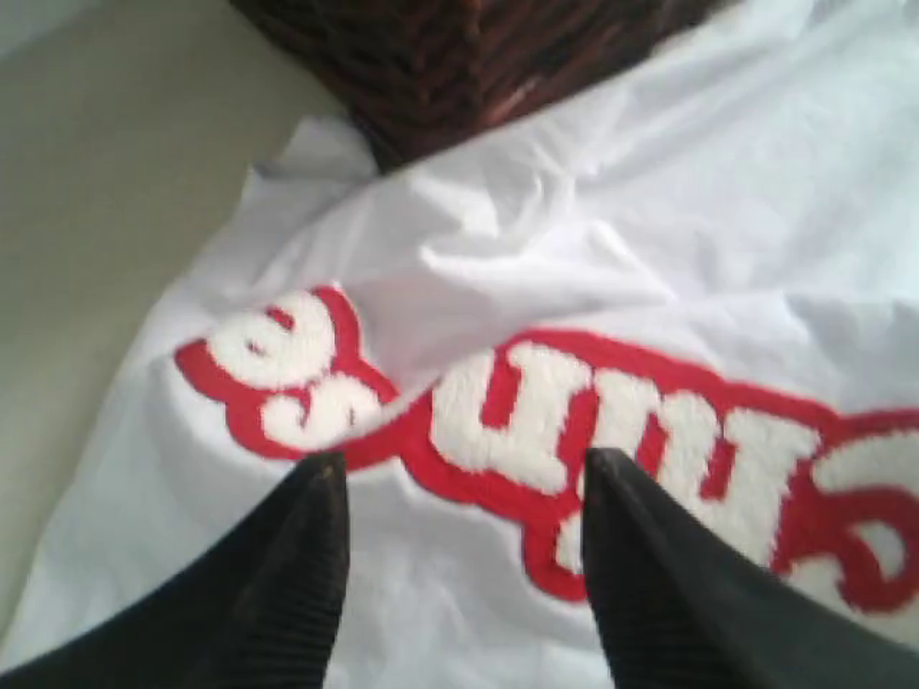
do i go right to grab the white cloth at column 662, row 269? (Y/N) Y
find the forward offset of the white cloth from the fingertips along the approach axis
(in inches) 6.5
